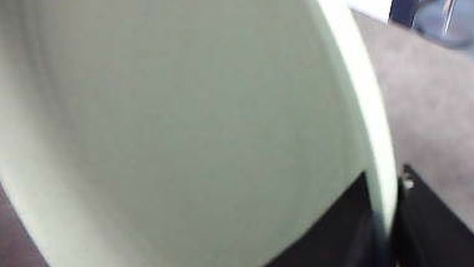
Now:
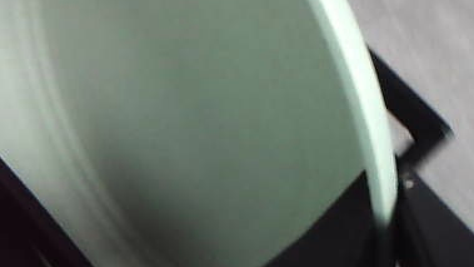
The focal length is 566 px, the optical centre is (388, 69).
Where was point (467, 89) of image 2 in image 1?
hidden
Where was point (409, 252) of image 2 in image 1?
on the gripper
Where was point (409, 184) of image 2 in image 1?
on the gripper
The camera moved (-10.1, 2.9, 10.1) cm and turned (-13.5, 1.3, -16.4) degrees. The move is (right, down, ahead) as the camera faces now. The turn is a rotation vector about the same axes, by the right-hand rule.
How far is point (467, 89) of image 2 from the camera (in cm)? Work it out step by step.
Match in image 1: hidden, so can't triangulate
Depth by eye ≈ 43.2 cm
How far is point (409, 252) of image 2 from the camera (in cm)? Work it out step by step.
Match in image 1: it moves with the camera, so can't triangulate
Depth by eye ≈ 10.1 cm
